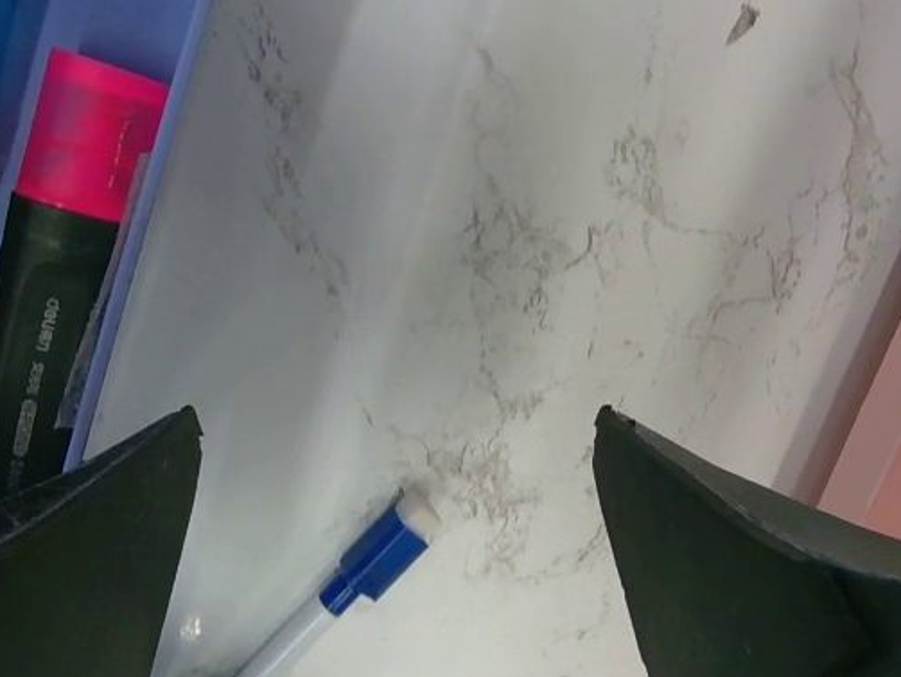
The Euclidean distance from the gripper fingertips to the blue-capped white marker @ (392, 545) is 2.4 inches.
